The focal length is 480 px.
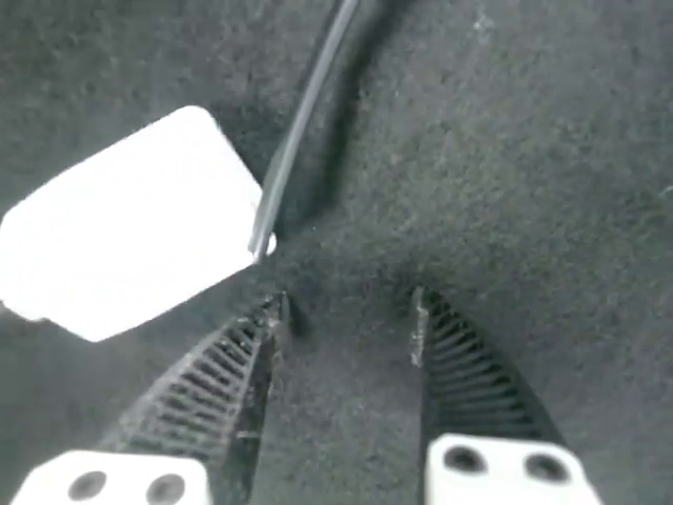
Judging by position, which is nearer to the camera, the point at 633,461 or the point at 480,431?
the point at 480,431

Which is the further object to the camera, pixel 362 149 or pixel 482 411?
pixel 362 149

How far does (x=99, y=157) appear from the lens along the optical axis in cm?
11.6

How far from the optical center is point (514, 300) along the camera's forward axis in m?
0.126

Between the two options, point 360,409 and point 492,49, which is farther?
point 360,409

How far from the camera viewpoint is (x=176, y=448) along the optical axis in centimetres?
8.3

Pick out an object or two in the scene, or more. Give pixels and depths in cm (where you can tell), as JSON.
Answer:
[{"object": "white block", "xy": [125, 253], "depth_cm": 12.4}, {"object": "black cord", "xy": [305, 117]}]

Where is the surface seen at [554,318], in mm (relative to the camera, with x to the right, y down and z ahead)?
(60, 19, 128)

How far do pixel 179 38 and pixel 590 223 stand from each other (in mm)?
108

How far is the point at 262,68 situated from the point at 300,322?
0.214 feet

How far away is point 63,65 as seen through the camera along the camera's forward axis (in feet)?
0.363

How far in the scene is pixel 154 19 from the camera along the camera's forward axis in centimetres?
10.7

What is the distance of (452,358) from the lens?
10.1cm

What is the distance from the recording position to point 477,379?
0.096 metres

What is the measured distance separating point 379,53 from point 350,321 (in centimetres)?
6.8

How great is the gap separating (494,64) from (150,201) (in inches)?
3.46

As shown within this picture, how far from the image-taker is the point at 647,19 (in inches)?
4.13

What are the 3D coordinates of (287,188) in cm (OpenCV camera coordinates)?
(-1.1, -1.5, 11.9)
